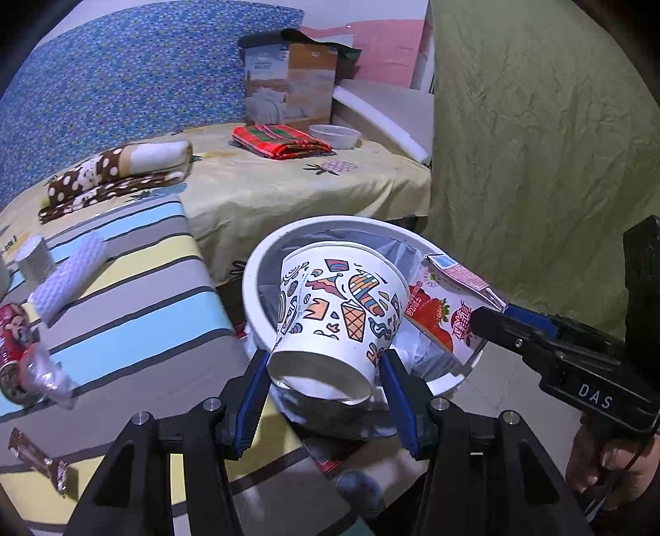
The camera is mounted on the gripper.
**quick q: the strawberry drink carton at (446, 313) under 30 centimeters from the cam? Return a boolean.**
true

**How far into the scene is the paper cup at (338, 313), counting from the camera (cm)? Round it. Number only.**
11

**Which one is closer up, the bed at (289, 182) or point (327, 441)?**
point (327, 441)

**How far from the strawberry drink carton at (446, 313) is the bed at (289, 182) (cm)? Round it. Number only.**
55

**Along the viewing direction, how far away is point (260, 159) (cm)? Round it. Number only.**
70

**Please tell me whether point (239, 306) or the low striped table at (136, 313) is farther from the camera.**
point (239, 306)

